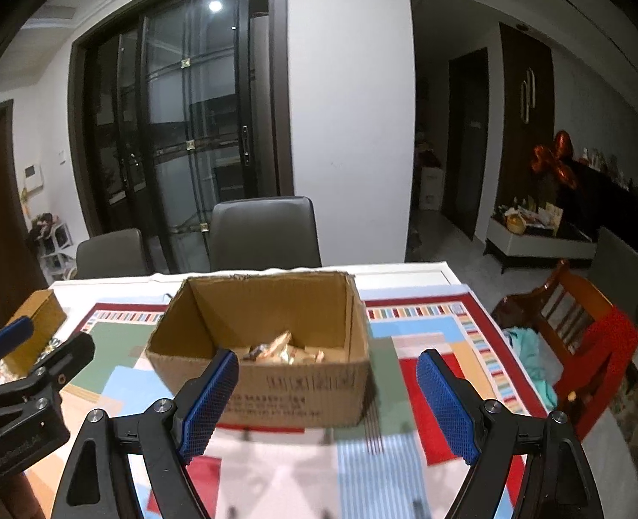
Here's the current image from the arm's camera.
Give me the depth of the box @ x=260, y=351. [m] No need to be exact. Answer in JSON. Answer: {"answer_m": 0.37}
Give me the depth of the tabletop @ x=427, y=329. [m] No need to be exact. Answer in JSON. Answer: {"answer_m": 0.44}
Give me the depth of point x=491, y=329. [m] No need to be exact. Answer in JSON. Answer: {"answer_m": 0.42}
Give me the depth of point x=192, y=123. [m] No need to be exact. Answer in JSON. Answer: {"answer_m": 1.20}
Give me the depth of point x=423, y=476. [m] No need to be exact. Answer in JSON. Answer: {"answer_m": 0.21}
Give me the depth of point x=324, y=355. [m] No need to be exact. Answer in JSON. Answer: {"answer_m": 0.37}
